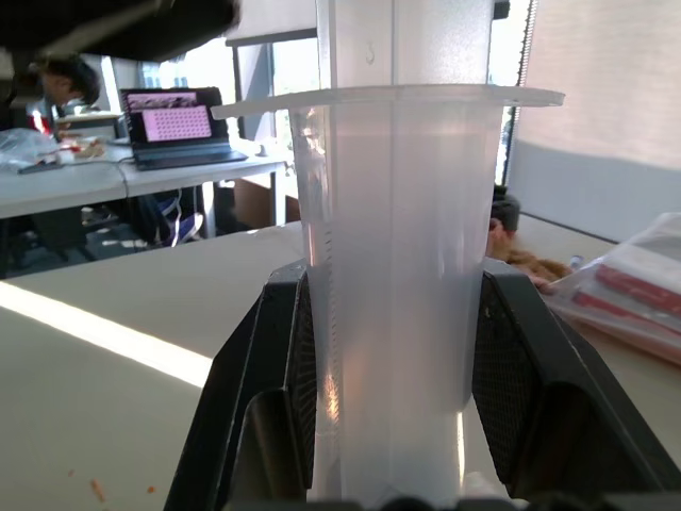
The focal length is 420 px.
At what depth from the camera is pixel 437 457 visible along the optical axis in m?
0.089

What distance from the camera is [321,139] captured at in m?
0.074

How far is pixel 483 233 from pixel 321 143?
0.034m

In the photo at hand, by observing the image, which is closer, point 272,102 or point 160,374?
point 272,102

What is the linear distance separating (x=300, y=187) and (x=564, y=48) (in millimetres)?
938

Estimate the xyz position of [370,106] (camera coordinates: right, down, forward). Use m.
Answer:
(0.006, -0.024, 0.068)

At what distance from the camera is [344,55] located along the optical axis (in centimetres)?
7.3

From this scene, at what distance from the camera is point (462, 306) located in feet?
0.259

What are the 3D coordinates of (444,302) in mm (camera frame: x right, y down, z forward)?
(20, 9, 78)

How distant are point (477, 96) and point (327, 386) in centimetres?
6.2

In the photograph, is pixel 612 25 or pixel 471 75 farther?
pixel 612 25

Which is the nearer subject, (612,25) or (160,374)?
(160,374)

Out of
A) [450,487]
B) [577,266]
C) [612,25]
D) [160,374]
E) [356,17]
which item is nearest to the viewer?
[356,17]

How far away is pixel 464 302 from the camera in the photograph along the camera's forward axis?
0.079m

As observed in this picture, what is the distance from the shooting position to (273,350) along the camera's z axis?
0.211 feet

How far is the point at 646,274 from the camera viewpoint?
361 mm

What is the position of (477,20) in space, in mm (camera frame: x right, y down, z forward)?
(24, -40, 71)

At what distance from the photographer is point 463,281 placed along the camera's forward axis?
0.256 feet

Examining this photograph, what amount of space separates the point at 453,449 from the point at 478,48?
0.081m

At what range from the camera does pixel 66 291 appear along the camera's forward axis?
1.528 feet

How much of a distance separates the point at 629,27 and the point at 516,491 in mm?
893

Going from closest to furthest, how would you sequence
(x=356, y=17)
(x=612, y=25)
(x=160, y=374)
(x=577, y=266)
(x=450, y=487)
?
(x=356, y=17), (x=450, y=487), (x=160, y=374), (x=577, y=266), (x=612, y=25)

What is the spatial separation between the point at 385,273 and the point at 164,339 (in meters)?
0.359
